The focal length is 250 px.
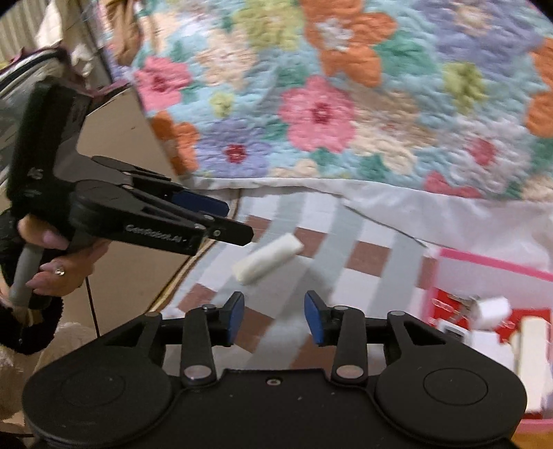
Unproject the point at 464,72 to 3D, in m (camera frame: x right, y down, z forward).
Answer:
(0.225, -0.196, 0.191)

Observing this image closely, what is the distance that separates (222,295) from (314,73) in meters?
0.456

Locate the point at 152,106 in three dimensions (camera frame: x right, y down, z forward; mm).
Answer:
(-273, -298, 483)

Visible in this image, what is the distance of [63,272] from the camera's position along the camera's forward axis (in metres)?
0.137

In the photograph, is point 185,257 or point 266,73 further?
point 185,257

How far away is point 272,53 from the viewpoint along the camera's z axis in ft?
1.287

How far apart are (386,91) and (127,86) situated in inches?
20.11

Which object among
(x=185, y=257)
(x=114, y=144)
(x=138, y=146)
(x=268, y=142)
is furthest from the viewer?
(x=185, y=257)

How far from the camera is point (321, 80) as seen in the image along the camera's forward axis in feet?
1.315

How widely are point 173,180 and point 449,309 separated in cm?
56.9

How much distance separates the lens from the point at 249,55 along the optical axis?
0.392 meters

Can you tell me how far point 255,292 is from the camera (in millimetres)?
465

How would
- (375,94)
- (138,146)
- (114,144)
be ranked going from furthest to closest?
(138,146)
(114,144)
(375,94)

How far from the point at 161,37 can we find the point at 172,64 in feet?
0.326

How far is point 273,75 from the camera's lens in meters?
0.418

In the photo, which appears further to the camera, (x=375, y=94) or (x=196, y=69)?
(x=196, y=69)

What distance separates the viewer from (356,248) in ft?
1.542

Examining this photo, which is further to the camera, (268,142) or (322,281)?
(268,142)

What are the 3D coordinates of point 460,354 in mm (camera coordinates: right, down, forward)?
(54, 33, 54)

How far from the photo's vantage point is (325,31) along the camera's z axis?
0.926 feet

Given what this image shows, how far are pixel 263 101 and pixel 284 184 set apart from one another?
0.181 metres

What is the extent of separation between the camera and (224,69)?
0.429 m

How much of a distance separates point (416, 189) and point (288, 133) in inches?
10.57
